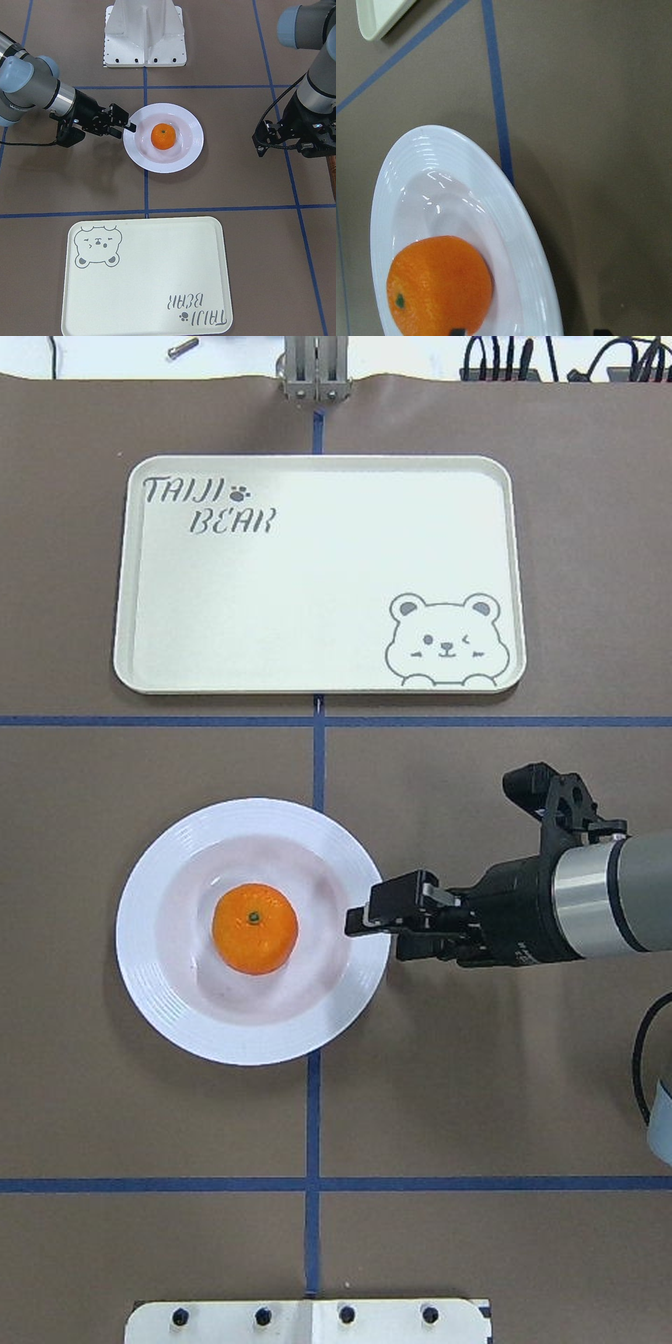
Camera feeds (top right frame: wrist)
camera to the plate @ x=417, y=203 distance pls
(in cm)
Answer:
25.3 cm
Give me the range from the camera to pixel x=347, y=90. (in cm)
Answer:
43.4 cm
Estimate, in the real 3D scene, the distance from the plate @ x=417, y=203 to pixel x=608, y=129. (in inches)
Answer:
6.3 in
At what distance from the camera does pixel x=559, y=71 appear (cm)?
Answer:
17.6 cm
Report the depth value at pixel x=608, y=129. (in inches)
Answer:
6.2 in
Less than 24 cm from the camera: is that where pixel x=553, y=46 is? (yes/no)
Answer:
yes
